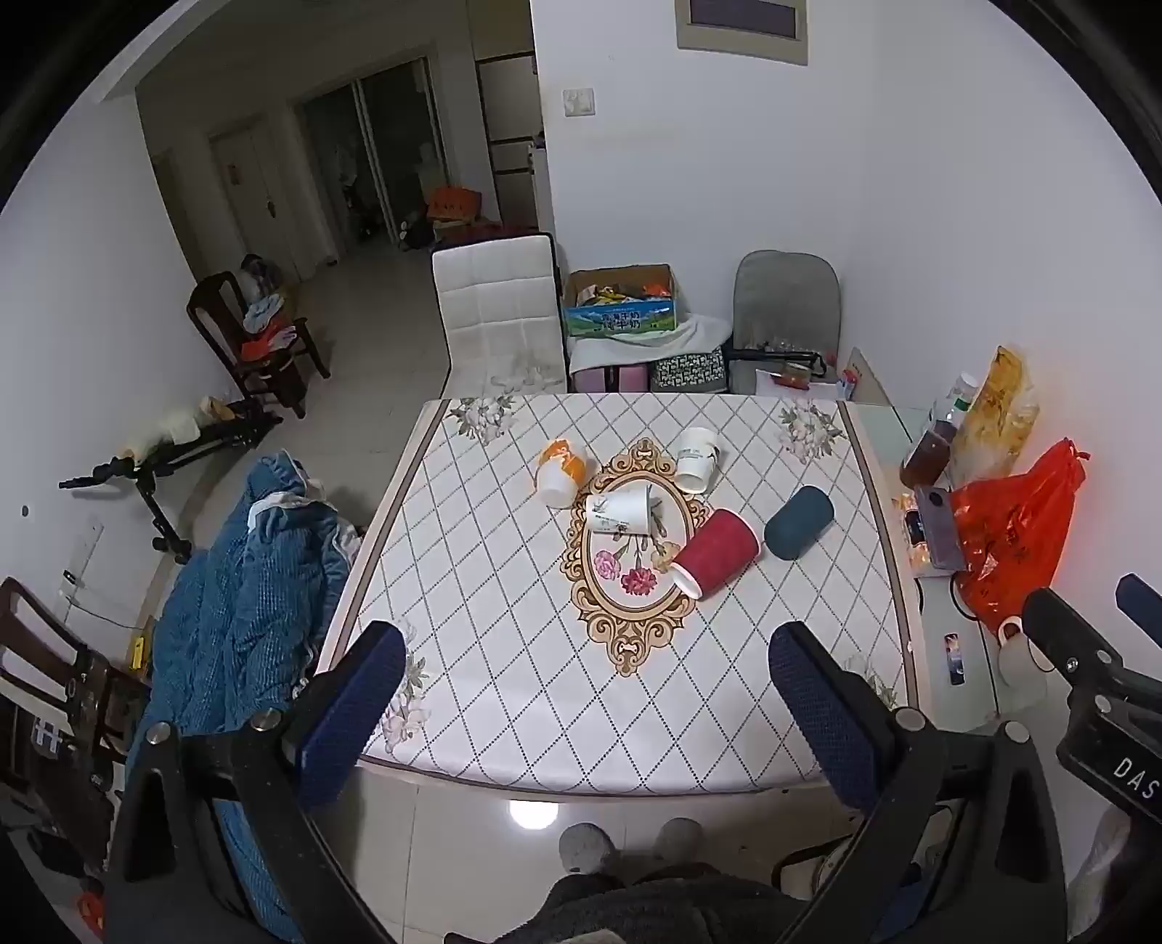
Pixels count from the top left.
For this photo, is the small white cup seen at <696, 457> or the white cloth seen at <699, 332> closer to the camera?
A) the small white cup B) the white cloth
A)
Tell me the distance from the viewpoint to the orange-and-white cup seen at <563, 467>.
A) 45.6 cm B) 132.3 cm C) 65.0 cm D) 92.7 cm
C)
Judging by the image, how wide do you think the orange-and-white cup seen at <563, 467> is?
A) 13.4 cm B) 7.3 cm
B)
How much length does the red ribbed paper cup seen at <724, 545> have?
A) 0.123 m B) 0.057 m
A)
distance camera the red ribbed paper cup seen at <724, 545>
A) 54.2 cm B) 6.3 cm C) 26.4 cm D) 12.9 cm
A)
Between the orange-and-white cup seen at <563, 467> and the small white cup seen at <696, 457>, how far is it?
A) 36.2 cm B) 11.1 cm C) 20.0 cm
C)
